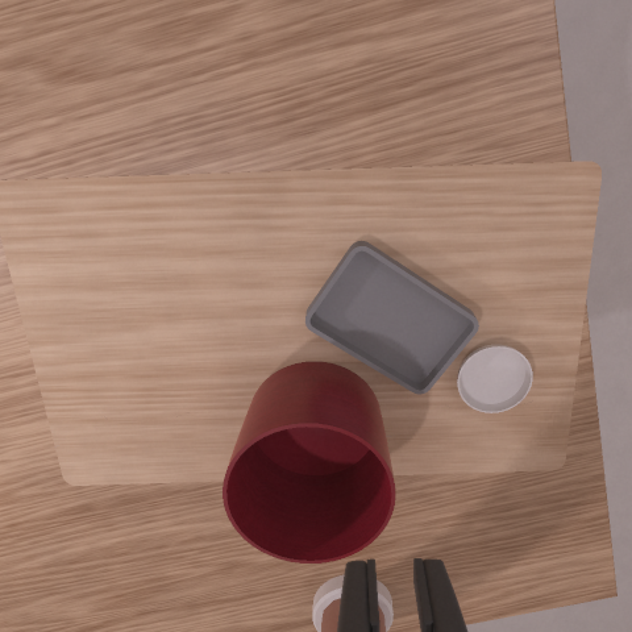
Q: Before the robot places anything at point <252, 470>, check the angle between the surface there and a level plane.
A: Roughly 87°
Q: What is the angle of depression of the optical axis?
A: Roughly 68°
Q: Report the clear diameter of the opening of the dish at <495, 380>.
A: Roughly 67 millimetres
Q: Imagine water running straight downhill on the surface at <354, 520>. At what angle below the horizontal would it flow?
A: Roughly 88°
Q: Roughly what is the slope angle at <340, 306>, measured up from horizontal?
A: Roughly 0°
